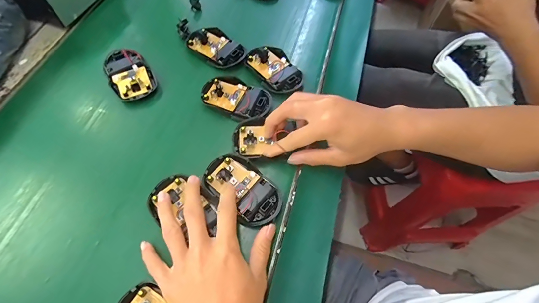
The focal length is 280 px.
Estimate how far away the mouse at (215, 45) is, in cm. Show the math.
Edges: (193, 31), (239, 63)
Physical size ≈ 8.4 cm
Size in pixels = sqrt((239 - 193)^2 + (63 - 31)^2) = 56 px
Distance = focal length * physical size / size in pixels = 280 * 8.4 / 56 = 42.0 cm
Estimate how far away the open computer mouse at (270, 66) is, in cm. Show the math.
Edges: (255, 48), (295, 91)
Physical size ≈ 8.5 cm
Size in pixels = sqrt((295 - 255)^2 + (91 - 48)^2) = 59 px
Distance = focal length * physical size / size in pixels = 280 * 8.5 / 59 = 40.3 cm
